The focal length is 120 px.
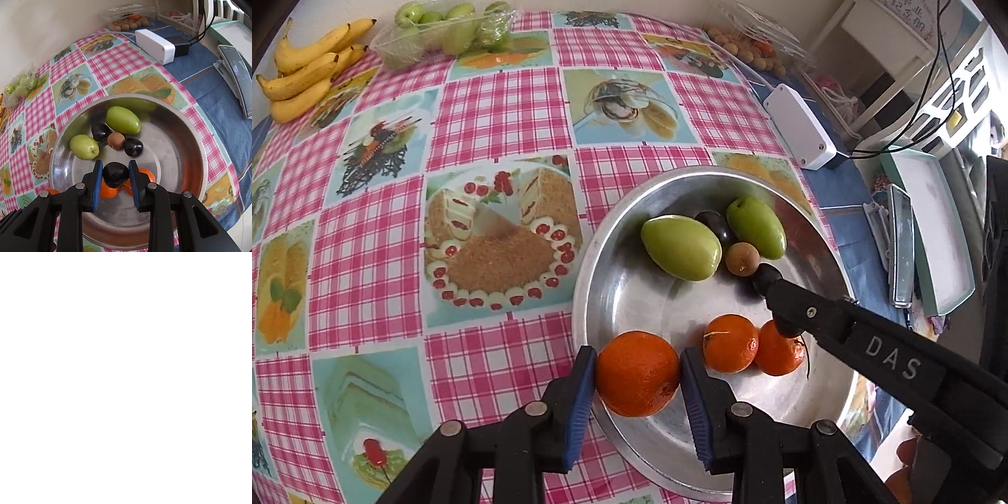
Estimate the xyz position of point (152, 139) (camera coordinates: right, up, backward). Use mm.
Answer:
(40, -20, -174)

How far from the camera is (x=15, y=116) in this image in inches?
10.81

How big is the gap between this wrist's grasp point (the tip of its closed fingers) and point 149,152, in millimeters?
63

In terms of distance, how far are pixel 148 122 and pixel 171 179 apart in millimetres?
92

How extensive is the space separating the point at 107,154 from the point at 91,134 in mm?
45

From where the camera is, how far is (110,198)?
15.4 cm

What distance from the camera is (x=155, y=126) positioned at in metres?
0.178

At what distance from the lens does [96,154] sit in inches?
6.44

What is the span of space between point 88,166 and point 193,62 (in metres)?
0.307

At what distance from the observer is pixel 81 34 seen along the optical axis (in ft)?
1.099

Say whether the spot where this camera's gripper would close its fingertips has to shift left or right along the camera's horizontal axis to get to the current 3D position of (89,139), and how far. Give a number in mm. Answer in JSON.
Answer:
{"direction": "left", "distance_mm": 40}

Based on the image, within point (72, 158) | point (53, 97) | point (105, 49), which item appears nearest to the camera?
point (72, 158)

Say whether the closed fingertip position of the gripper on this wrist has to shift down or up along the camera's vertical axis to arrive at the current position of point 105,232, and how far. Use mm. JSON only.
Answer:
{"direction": "down", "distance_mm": 114}

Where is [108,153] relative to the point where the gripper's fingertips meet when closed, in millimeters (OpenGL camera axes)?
(-15, 1, -54)

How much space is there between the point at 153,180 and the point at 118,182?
0.050 m

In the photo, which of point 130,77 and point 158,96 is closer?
point 158,96

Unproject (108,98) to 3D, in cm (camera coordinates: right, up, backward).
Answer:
(-2.6, 4.3, -17.7)

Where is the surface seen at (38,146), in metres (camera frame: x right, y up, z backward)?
(-0.198, -0.044, -0.213)

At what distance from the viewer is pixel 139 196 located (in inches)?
2.74

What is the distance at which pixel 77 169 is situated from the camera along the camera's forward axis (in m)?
0.179

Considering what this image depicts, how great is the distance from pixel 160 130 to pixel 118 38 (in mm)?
297

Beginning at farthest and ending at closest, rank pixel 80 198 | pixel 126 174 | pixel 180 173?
pixel 180 173 → pixel 126 174 → pixel 80 198

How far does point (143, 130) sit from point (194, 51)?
257 millimetres

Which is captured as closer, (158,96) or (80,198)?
(80,198)

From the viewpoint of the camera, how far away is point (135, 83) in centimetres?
21.6

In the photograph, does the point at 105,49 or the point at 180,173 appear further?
the point at 105,49

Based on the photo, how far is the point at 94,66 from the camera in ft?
0.845
